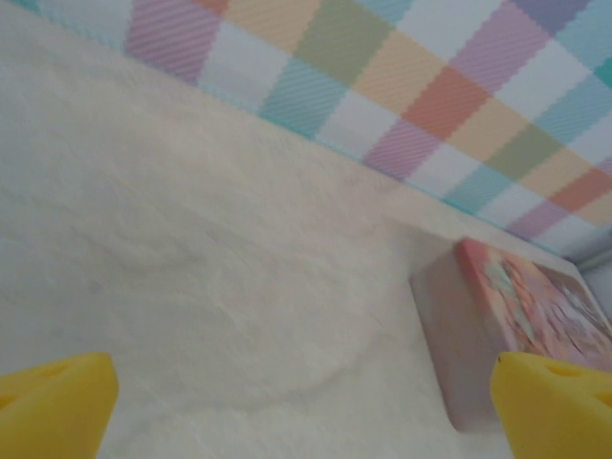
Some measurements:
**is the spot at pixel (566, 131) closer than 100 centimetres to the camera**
Yes.

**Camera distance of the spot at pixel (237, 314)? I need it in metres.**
0.304 metres.

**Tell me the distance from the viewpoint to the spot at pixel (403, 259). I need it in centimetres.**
47.0 centimetres.

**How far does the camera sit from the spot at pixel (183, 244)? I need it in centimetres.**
31.5 centimetres.

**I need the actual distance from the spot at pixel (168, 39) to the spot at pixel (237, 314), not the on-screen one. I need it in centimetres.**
32.8 centimetres.

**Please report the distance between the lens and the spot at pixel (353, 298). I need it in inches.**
15.1 inches.

